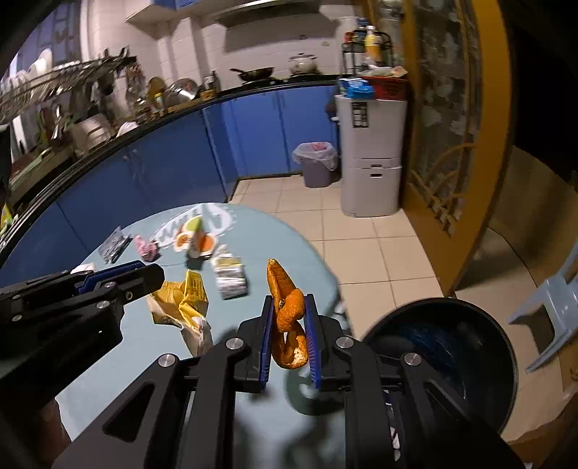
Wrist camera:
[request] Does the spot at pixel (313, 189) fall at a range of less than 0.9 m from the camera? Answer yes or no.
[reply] no
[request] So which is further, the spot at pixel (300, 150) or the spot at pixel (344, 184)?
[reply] the spot at pixel (300, 150)
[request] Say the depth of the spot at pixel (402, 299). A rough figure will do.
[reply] about 0.8 m
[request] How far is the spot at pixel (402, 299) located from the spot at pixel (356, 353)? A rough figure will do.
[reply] about 0.9 m
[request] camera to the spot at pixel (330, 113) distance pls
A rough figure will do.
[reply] about 1.4 m
